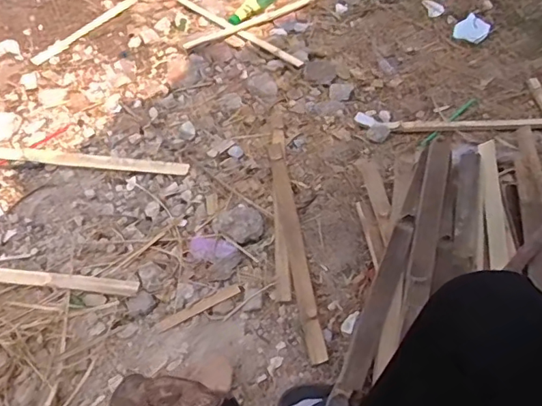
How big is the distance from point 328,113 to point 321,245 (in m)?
0.382

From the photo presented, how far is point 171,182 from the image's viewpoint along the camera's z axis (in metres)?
1.102

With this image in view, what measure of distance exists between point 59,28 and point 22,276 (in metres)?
0.740

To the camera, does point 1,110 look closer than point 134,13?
Yes

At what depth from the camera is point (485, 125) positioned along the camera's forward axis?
47.93 inches

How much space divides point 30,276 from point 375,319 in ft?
2.069

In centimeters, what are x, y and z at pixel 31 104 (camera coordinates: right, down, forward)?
(-56.9, -23.5, 121.0)

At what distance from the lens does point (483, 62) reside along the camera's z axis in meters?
1.356

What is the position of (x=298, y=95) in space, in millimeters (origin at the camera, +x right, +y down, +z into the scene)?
(70, -269, 1279)

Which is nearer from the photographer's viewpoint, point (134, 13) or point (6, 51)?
point (6, 51)

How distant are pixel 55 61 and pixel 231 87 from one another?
0.446m

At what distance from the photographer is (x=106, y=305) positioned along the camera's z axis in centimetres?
92.3

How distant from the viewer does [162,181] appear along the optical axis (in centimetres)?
110.3

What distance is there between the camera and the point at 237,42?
4.504ft

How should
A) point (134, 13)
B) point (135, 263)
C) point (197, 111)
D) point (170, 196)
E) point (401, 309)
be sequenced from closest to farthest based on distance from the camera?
point (401, 309)
point (135, 263)
point (170, 196)
point (197, 111)
point (134, 13)

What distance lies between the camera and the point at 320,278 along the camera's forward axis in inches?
38.67

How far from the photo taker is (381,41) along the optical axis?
1.409 m

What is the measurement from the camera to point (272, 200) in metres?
1.086

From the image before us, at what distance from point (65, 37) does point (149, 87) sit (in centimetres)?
29.1

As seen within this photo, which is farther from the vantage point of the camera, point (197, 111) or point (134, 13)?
point (134, 13)

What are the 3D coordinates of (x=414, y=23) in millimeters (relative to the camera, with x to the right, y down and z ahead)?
(412, -514, 1456)

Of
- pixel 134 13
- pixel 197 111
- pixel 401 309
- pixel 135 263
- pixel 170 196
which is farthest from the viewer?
pixel 134 13

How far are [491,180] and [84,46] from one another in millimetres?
1041
